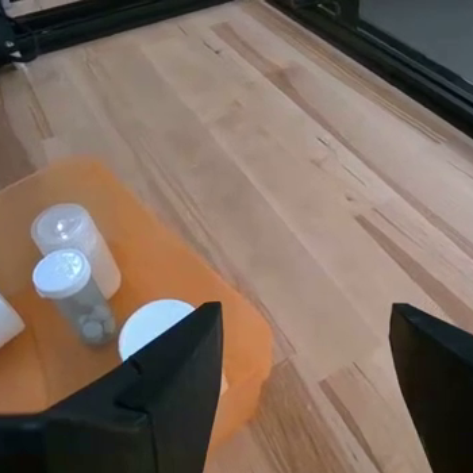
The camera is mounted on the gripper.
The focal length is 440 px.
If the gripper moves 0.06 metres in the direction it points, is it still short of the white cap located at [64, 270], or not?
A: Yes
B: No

A: Yes

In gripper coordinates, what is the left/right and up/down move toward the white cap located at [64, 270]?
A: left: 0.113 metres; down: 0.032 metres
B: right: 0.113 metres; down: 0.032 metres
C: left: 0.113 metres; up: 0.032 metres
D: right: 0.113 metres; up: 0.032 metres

A: left: 0.113 metres; down: 0.032 metres

